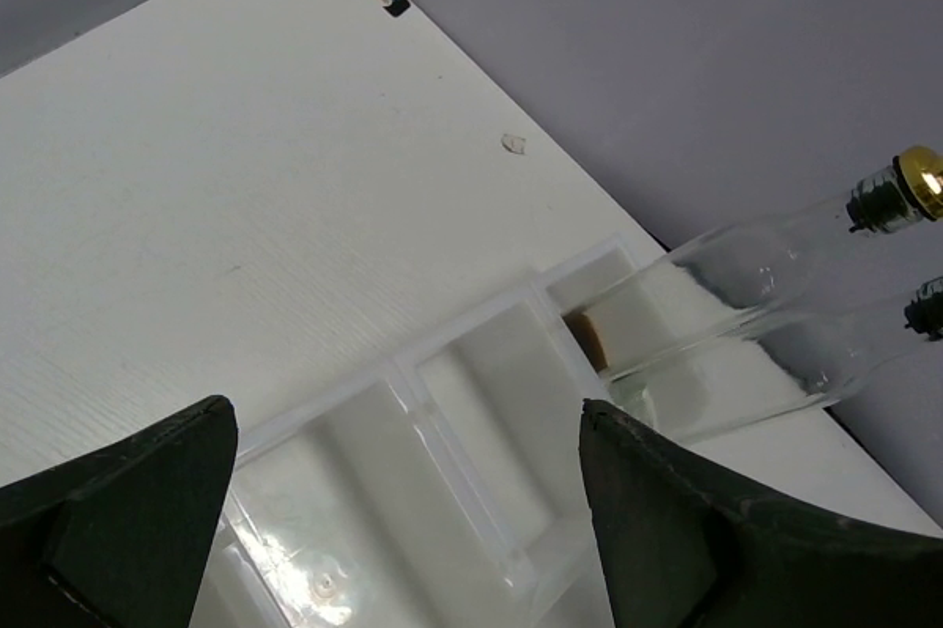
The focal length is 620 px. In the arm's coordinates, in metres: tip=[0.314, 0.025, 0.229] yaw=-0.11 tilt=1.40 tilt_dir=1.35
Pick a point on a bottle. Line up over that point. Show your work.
Bottle: pixel (739, 271)
Where the gripper would land: (187, 540)
Offset right in the image: about 0.227 m
Offset up in the image: about 0.139 m
Image right, in the arm's axes = (cos(yaw), sin(yaw)) = (cos(-0.11), sin(-0.11)) = (0.994, -0.110)
Image up, in the arm's axes = (-sin(yaw), cos(yaw)) = (0.110, 0.994)
Move = offset right * image right + offset up * image up = 0.227 * (0.994, -0.110) + 0.139 * (0.110, 0.994) = (0.241, 0.113) m
Goal = tip + move = (0.314, 0.025) + (0.241, 0.113) = (0.555, 0.138) m
Length of the move = sqrt(0.241^2 + 0.113^2) = 0.266 m
Already lined up (within 0.02 m)? 0.266 >= 0.02, so no
